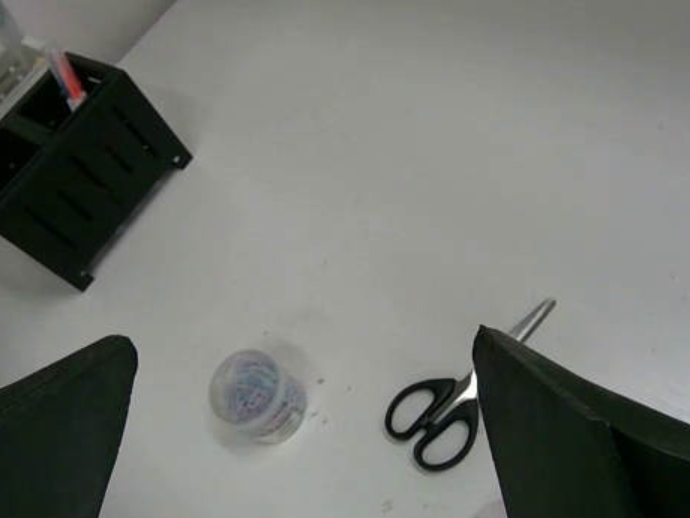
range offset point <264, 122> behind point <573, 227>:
17.2 centimetres.
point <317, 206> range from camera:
56.1 centimetres.
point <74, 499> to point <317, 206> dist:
46.1 centimetres.
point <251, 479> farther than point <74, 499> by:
33.4 centimetres.
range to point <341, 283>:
51.0 centimetres.
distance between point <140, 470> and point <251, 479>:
10.3 centimetres.
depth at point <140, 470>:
47.7 centimetres.
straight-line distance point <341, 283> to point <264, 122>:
23.1 centimetres.
